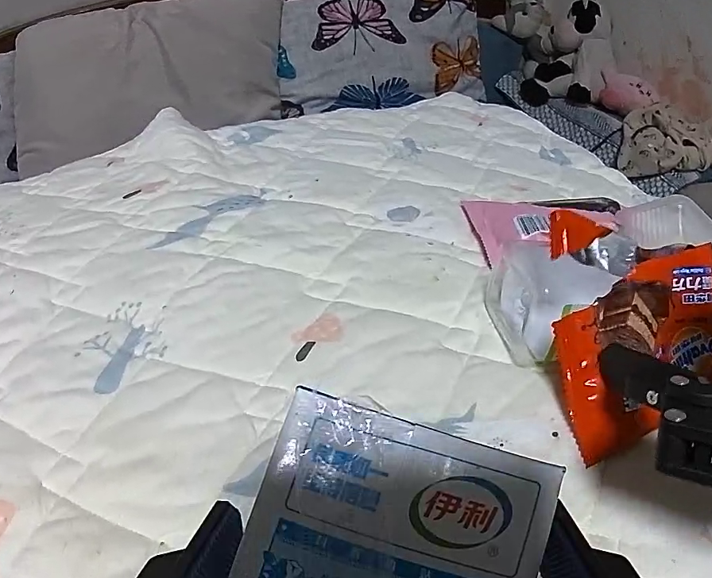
what's the real distance the spot at (296,42) to the wrapper at (641,341)
40.3 inches.

what's the real distance the spot at (384,375) to the spot at (112,285)
6.4 inches.

what's the real distance the spot at (290,31) to the spot at (388,363)
39.0 inches.

what's the real distance the spot at (504,212) to the spot at (134,150)
12.5 inches.

What depth does the camera see the wrapper at (641,341) at?
7.0 inches.

Okay, the spot at (504,212) versus the spot at (296,42): which one's closer to the camera?
The spot at (504,212).

depth from camera for the spot at (112,285)
10.1 inches.

Need the farther of the spot at (388,363) and the spot at (134,150) from the camera.
The spot at (134,150).

